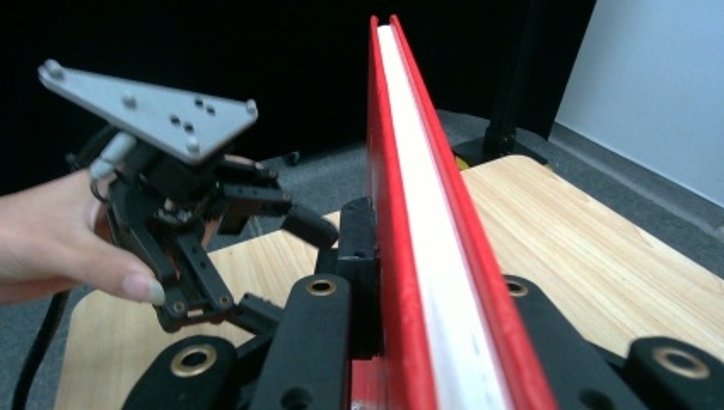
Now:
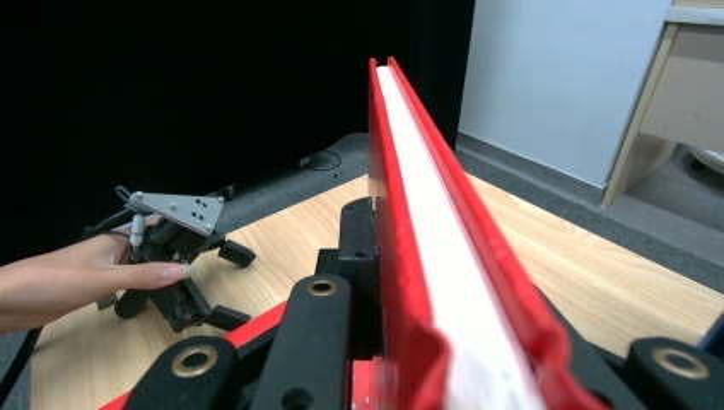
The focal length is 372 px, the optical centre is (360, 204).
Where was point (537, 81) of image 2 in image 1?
[665, 68]
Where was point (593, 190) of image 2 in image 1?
[714, 209]
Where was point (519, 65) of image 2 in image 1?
[645, 47]
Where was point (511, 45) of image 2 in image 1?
[639, 21]
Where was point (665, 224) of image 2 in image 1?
out of view
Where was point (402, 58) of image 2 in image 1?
[499, 30]
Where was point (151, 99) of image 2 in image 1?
[227, 56]
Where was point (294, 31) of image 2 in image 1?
out of view
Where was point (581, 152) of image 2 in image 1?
[708, 162]
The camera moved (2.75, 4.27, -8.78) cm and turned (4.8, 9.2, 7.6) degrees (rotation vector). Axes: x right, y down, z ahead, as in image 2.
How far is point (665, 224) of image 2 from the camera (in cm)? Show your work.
Same point in image 1: out of view, so can't triangulate
Depth by eye ~ 136.0 cm
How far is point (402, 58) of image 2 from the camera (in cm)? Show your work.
Same point in image 1: (499, 30)
Lens distortion: small
With the camera's turn undone = (499, 30) rotated by (-4.8, -9.2, -7.6) degrees = (411, 61)
Shift in x = 411 - 402 = 9 px, too small to triangulate
Depth by eye ~ 155.5 cm
